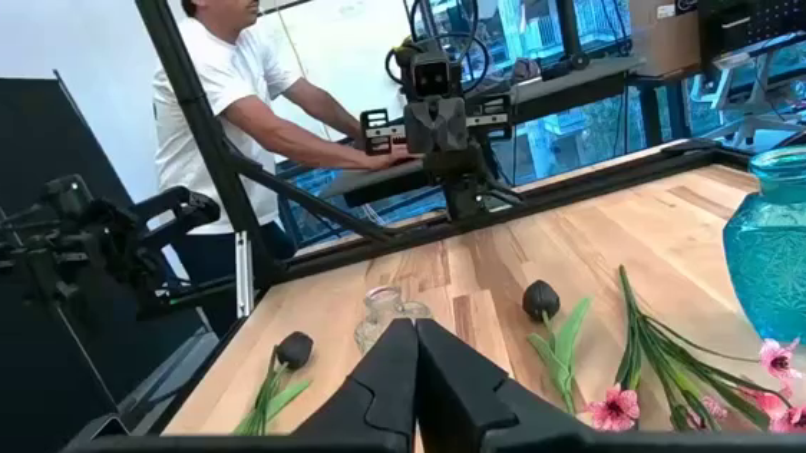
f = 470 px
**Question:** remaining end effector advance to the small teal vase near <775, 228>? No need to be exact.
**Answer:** ~18 cm

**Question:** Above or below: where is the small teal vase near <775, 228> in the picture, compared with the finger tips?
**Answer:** above

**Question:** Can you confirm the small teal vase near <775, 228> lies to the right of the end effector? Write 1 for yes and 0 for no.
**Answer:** 1

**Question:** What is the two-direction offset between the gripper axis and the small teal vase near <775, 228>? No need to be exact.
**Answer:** right 24 cm, down 3 cm

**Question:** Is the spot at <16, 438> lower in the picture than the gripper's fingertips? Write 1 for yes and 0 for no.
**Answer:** 1

